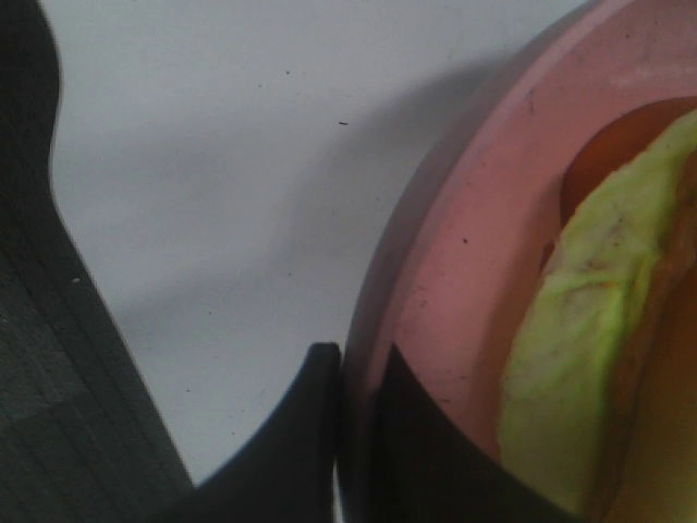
(1) Report the point-to-point distance between point 423,441 and point 451,318. (in centimetres)
Solution: That's roughly 5.0 cm.
(2) Report the point-to-point distance between point 243,61 and point 466,465. (in centimetres)
Solution: That's roughly 17.2 cm.
(3) Report the point-to-point distance between point 234,108 and point 282,490. (in centimetres)
Solution: That's roughly 16.7 cm.
(4) Note to self: check how much farther point 243,61 is from the camera than point 466,465. (in centimetres)
Solution: Just about 13.2 cm.
